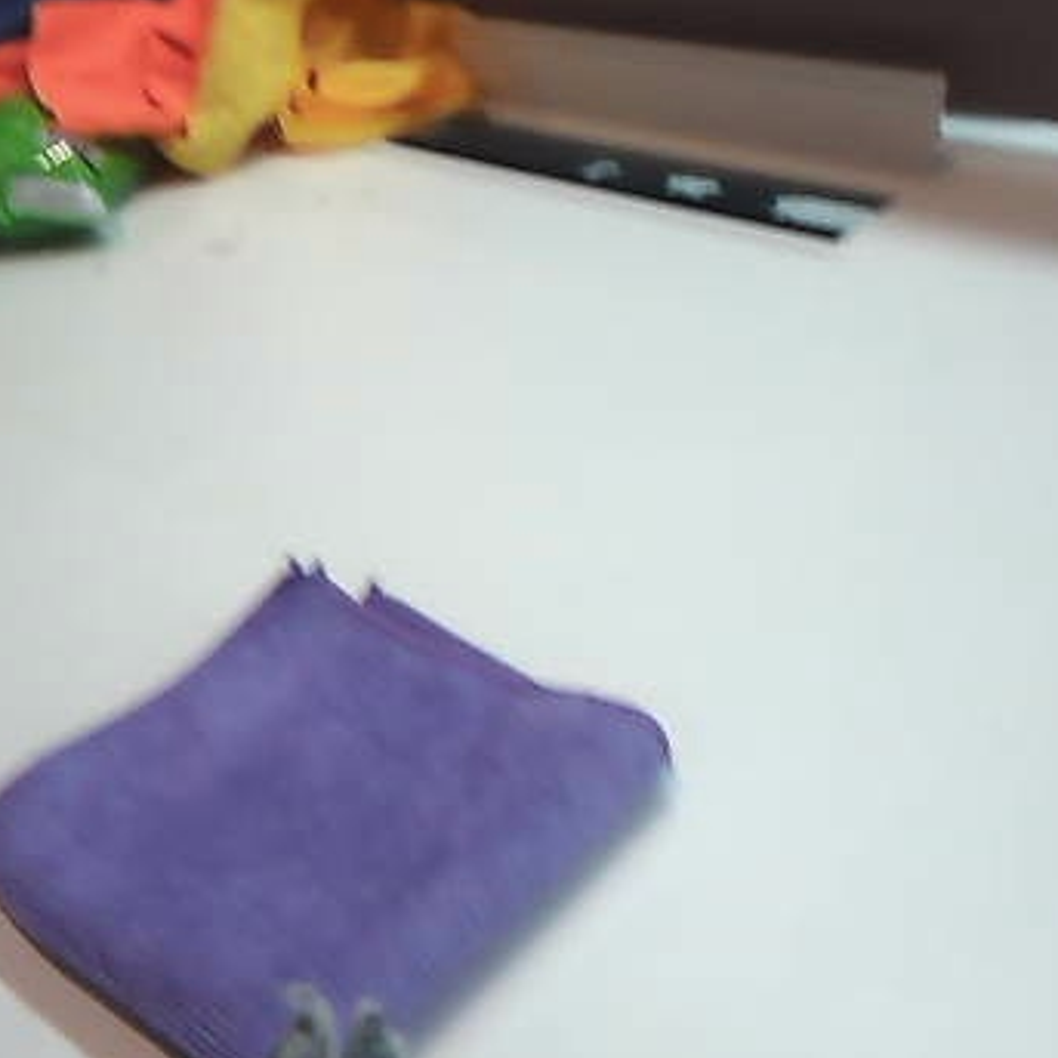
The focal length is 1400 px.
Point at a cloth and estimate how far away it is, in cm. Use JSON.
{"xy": [353, 800], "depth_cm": 40.9}
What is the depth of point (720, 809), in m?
0.400
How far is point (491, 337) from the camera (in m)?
0.667
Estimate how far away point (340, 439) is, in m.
0.609
